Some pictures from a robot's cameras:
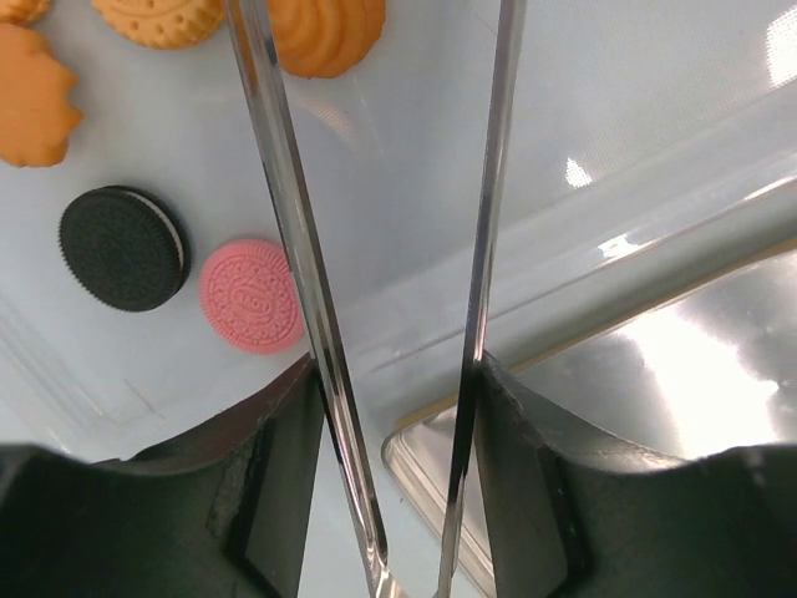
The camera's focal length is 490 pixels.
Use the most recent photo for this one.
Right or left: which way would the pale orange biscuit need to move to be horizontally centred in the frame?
Right
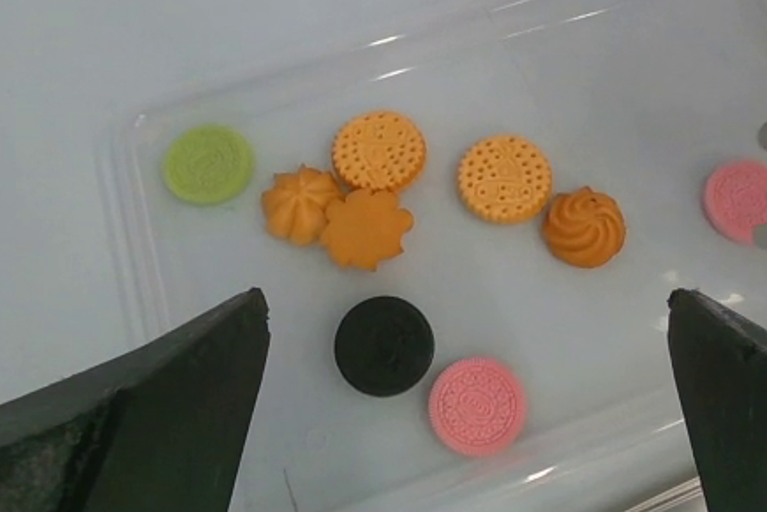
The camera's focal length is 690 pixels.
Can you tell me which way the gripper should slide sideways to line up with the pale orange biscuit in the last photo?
Right
